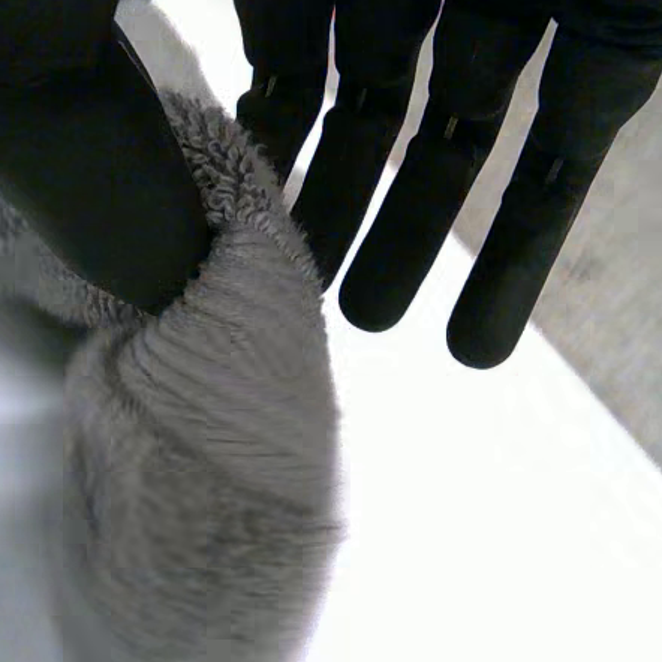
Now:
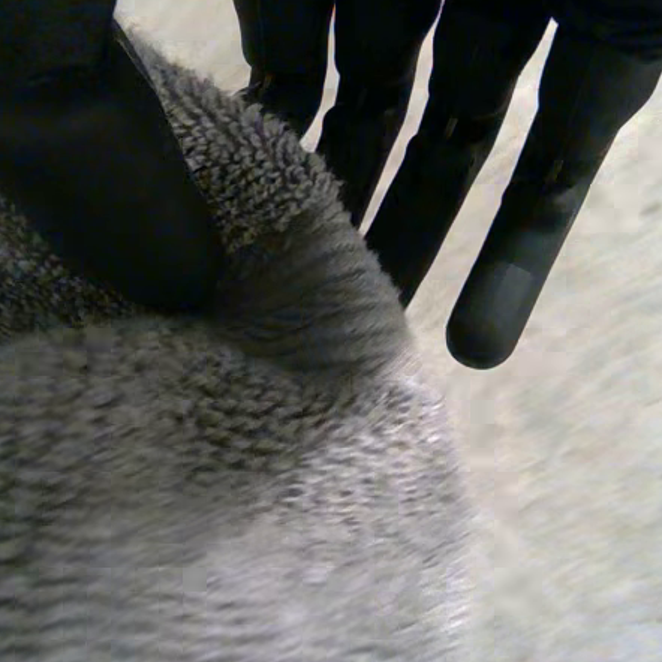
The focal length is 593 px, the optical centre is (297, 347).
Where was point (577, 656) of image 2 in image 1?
out of view
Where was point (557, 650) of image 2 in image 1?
out of view
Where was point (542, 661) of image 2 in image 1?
out of view
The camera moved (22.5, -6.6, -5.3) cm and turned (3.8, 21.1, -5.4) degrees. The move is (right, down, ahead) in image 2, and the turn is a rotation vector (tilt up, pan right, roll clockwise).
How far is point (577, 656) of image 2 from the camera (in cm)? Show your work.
Match in image 1: out of view, so can't triangulate
Estimated depth ≈ 56.1 cm
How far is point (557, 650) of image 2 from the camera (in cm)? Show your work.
Match in image 1: out of view, so can't triangulate
Estimated depth ≈ 56.4 cm
